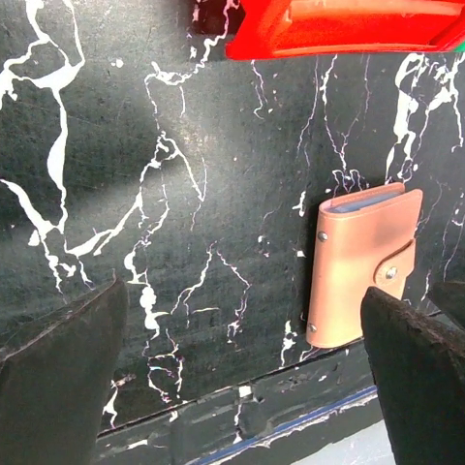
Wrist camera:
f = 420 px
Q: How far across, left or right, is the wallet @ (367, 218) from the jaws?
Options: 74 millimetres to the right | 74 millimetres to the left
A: 74 millimetres to the right
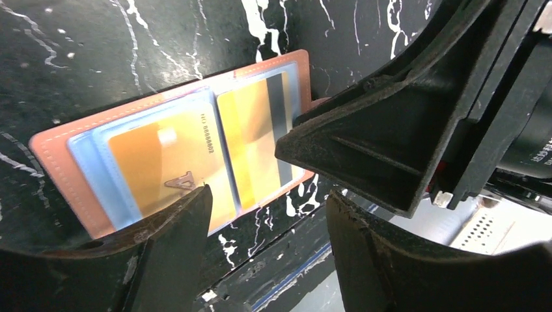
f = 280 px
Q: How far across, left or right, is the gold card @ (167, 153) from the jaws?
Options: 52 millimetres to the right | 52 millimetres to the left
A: 52 millimetres to the left
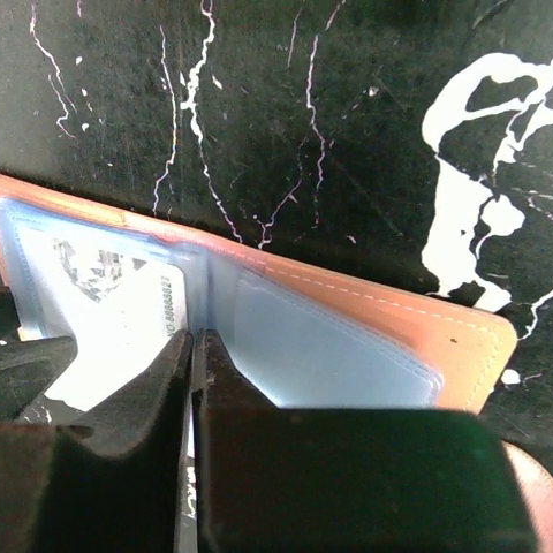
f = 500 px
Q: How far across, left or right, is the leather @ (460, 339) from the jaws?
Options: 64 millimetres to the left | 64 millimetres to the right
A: 64 millimetres to the right
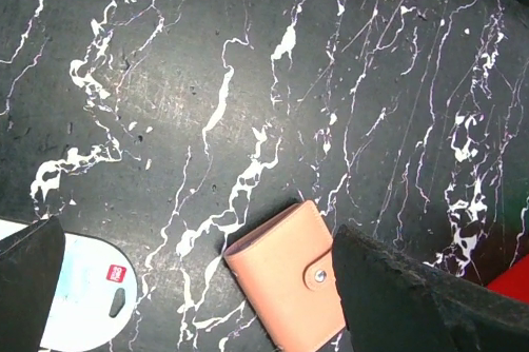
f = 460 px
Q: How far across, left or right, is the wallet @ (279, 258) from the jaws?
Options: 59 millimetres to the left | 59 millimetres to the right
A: 59 millimetres to the right
